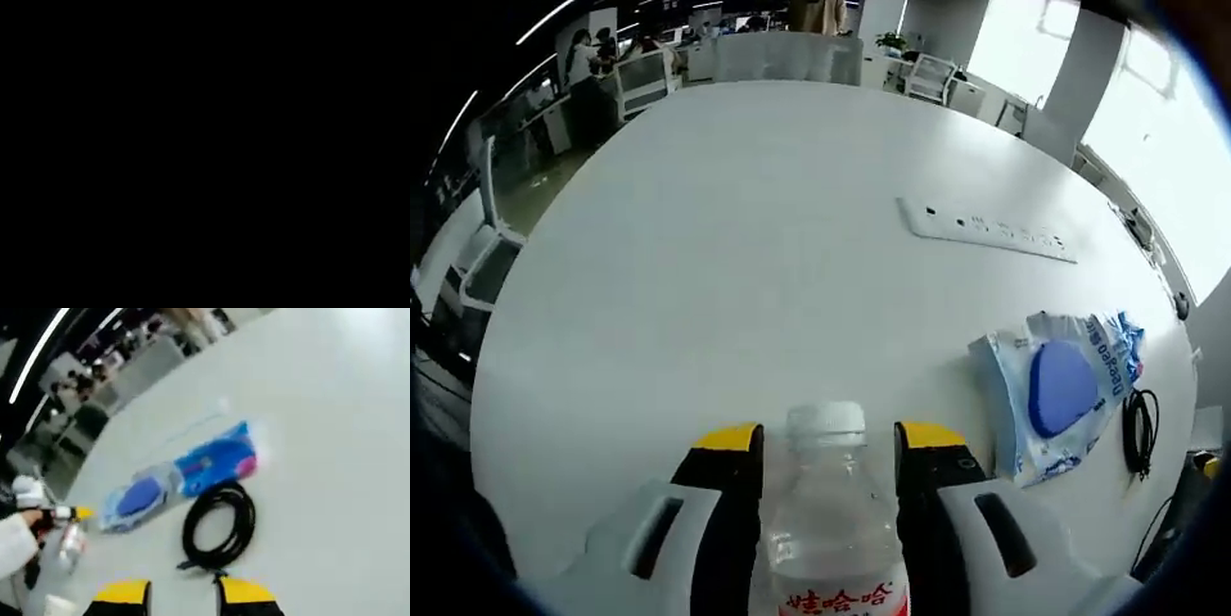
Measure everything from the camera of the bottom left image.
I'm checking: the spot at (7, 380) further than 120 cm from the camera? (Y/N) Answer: Y
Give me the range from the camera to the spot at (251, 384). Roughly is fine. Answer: ~45 cm
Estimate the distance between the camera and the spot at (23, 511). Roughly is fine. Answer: ~35 cm
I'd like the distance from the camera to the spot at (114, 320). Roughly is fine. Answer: ~290 cm
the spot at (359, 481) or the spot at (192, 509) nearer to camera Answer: the spot at (359, 481)
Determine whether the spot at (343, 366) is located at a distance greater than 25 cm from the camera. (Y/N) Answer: Y
